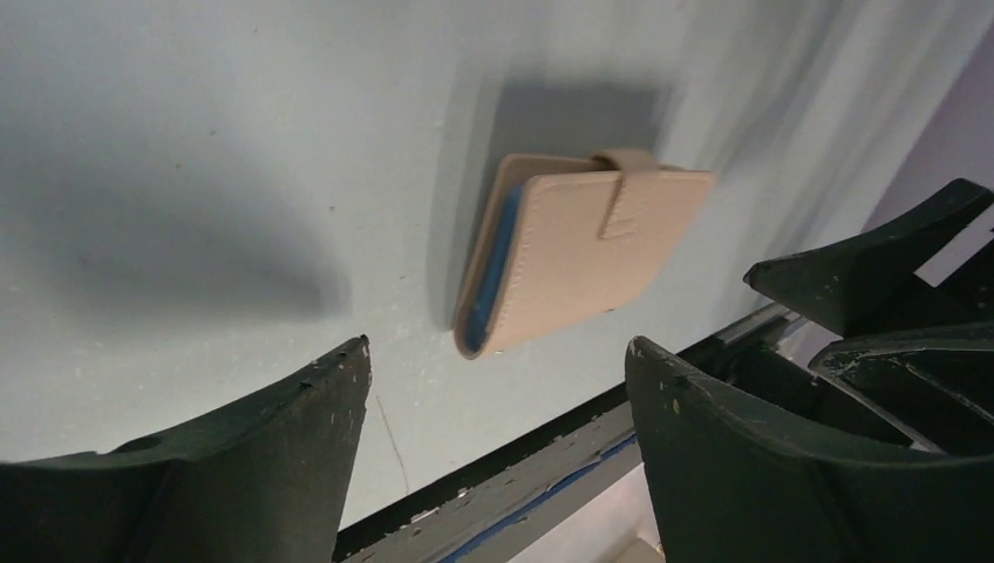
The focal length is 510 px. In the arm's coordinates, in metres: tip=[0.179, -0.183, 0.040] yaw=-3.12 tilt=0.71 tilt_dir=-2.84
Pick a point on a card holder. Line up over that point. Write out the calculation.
Card holder: at (589, 217)
Spot straight below the gripper: (428, 287)
Error right in the picture ≈ 0.052 m
Error up in the picture ≈ 0.018 m
Picture right, in the arm's axes = (cos(yaw), sin(yaw)) = (cos(-3.12), sin(-3.12)) = (-1.000, -0.022)
Picture up, in the arm's axes = (-sin(yaw), cos(yaw)) = (0.022, -1.000)
Move = error right × picture right + error up × picture up = 0.052 × (-1.000, -0.022) + 0.018 × (0.022, -1.000) = (-0.052, -0.019) m
Goal = tip + move = (0.179, -0.183) + (-0.052, -0.019) = (0.127, -0.202) m
Distance to move = √((-0.052)² + (-0.019)²) = 0.055 m
Lined up before the move (within 0.02 m)? 0.055 ≥ 0.02, so no
